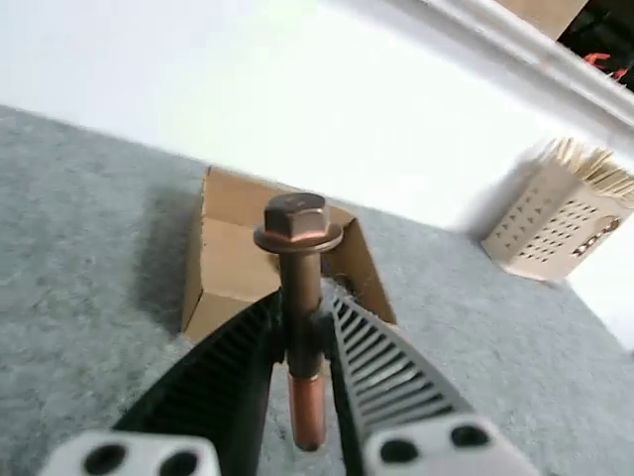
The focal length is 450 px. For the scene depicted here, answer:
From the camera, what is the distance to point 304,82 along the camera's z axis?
47.9 cm

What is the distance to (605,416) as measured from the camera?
0.480 meters

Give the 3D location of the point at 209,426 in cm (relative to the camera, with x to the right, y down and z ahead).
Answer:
(-2.0, 3.6, 8.5)

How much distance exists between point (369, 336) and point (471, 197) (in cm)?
60.1

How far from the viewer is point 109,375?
0.851 ft

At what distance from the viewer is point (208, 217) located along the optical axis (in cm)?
42.1

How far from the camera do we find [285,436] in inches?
11.13

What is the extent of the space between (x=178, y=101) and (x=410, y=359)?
0.424 metres

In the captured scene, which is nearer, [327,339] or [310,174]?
[327,339]

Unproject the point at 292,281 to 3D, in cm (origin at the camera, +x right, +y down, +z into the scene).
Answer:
(-0.6, 1.0, 10.8)

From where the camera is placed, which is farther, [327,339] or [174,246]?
[174,246]

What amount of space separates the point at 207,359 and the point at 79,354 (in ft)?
0.652

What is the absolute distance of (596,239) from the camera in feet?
2.257

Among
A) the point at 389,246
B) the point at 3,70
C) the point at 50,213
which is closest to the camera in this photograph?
the point at 50,213

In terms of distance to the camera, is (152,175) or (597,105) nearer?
(152,175)

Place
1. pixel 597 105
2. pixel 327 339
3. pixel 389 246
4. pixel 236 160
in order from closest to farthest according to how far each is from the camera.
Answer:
pixel 327 339, pixel 236 160, pixel 389 246, pixel 597 105

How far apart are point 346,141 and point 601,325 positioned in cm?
49.0

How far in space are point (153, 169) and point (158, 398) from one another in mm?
390

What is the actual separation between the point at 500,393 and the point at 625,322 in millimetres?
787

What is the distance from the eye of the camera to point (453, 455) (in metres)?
0.070

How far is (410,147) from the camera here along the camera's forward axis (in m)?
0.572

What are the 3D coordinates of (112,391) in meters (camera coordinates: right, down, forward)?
(-0.115, 0.086, 0.253)

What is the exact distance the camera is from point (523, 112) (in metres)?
0.588
